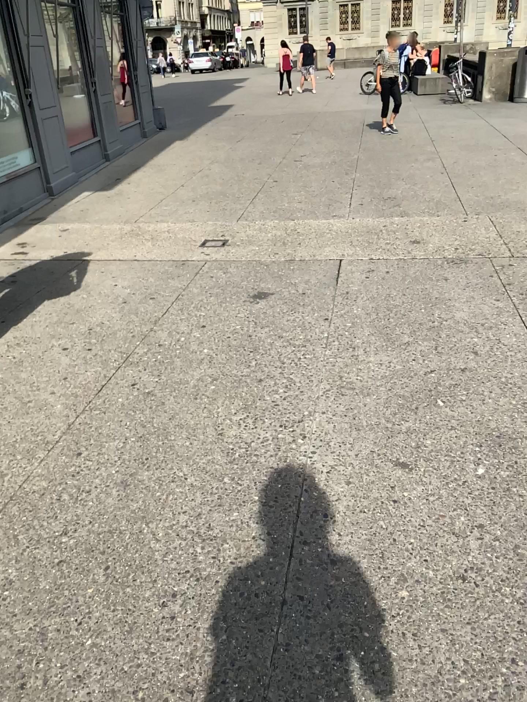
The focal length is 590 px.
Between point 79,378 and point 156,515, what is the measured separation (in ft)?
3.94

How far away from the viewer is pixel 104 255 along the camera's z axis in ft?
16.3

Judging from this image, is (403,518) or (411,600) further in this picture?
(403,518)

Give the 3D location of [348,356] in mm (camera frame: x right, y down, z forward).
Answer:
(462, 70, 3135)

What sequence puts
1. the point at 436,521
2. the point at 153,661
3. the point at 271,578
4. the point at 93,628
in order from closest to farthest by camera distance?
the point at 153,661
the point at 93,628
the point at 271,578
the point at 436,521

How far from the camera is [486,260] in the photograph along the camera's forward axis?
14.2ft

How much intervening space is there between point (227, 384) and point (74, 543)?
1147mm

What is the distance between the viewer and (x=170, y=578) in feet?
6.09

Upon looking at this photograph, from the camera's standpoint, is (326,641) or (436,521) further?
(436,521)

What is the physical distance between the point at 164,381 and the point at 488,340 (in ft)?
5.78

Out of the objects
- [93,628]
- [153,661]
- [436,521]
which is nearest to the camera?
[153,661]

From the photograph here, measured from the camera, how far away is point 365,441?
96.8 inches

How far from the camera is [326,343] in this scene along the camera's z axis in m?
3.30

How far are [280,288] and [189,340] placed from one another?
94 cm

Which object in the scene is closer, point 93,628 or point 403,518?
point 93,628

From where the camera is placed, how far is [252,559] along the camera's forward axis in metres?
1.91

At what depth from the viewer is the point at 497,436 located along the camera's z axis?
7.97ft

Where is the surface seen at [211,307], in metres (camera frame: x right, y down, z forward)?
(-0.34, -0.24, 3.85)

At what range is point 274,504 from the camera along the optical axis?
2145mm

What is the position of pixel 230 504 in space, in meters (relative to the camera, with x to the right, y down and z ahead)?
(-0.12, 0.59, 2.15)

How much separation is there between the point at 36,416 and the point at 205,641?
1520 millimetres

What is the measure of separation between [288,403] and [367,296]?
1397 mm

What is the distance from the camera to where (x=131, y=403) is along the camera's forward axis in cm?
282
